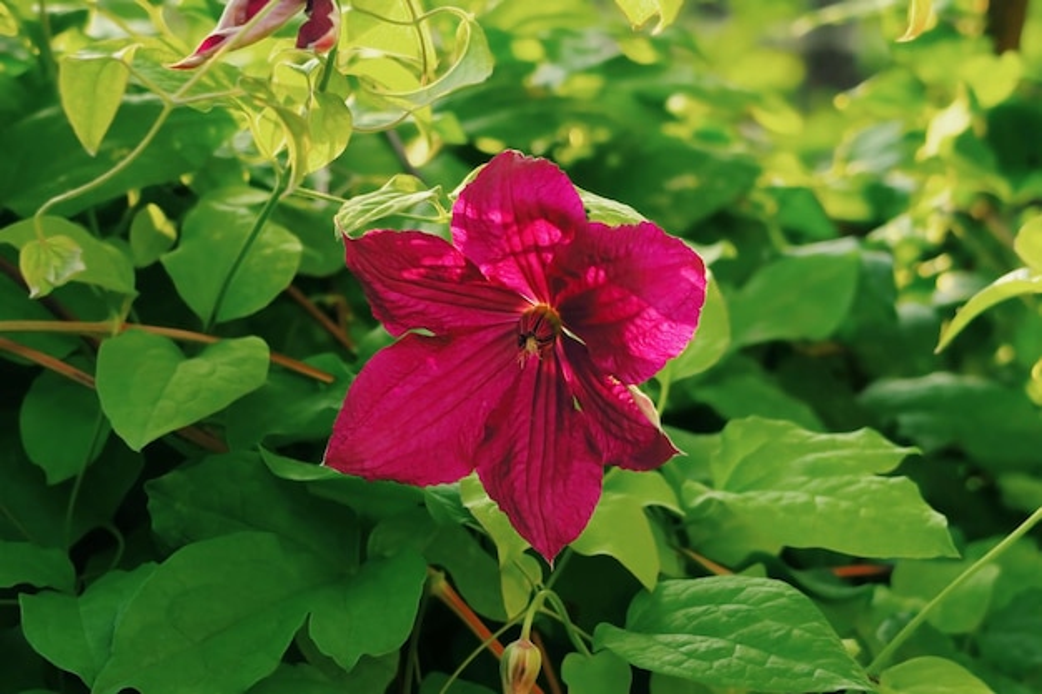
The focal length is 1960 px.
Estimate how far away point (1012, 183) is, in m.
0.990
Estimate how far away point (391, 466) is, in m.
0.575
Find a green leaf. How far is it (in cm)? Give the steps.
Location: (809, 495)
Opposite edges: (686, 485), (942, 518)
Size in pixels = sqrt((942 - 686)^2 + (518 - 485)^2) = 258 px
True size ≈ 8.6 cm
Distance from the camera = focal length * true size / size in pixels = 1960 * 8.6 / 258 = 65.3 cm
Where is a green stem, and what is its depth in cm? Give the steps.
Location: (248, 243)
Opposite edges: (203, 330), (285, 172)
Size in pixels = sqrt((285 - 203)^2 + (330 - 172)^2) = 178 px
True size ≈ 5.5 cm
Distance from the camera = focal length * true size / size in pixels = 1960 * 5.5 / 178 = 60.6 cm
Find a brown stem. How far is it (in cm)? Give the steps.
Location: (320, 318)
Opposite edges: (288, 287), (353, 350)
Size in pixels = sqrt((353 - 288)^2 + (350 - 287)^2) = 91 px
True size ≈ 3.4 cm
Distance from the camera = focal length * true size / size in pixels = 1960 * 3.4 / 91 = 73.2 cm
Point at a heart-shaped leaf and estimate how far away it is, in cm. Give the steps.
Location: (172, 381)
Opposite edges: (99, 396), (267, 365)
Size in pixels = sqrt((267 - 99)^2 + (396 - 365)^2) = 171 px
True size ≈ 5.4 cm
Distance from the camera = focal length * true size / size in pixels = 1960 * 5.4 / 171 = 61.9 cm
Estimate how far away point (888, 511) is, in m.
0.634
